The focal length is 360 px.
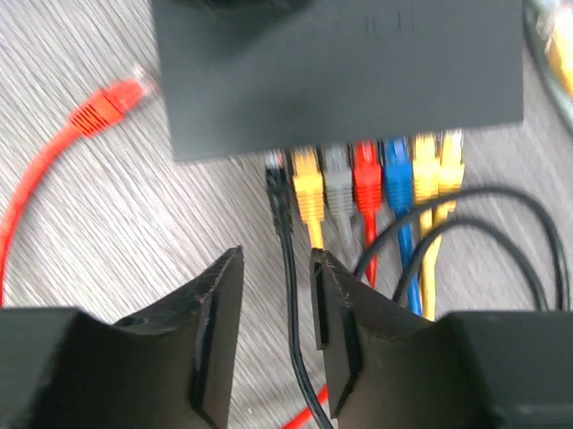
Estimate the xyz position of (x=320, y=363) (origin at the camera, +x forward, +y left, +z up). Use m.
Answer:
(0.199, -0.019, -0.083)

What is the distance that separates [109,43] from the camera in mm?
167

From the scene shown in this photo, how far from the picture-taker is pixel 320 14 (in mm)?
148

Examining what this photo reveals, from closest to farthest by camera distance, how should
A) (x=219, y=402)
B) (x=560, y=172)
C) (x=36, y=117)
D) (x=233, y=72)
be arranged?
1. (x=219, y=402)
2. (x=233, y=72)
3. (x=36, y=117)
4. (x=560, y=172)

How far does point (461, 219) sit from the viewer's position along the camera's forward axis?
0.603 feet

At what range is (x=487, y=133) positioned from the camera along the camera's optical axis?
0.185 m

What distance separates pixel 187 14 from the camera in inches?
5.71

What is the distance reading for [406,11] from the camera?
150mm

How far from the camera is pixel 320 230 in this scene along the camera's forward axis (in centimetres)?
17.2

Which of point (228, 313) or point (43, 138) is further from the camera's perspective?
point (43, 138)

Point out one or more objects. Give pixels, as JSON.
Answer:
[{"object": "black cable", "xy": [292, 298]}]

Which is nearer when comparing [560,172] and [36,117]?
[36,117]

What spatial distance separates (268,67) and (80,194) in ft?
0.365

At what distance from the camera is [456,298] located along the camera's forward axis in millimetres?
198

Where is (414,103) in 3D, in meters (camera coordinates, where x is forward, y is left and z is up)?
(0.156, -0.056, 0.049)

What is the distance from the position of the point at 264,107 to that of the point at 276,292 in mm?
95

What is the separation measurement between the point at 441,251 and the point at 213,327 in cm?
14.9

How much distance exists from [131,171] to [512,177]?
0.197 metres
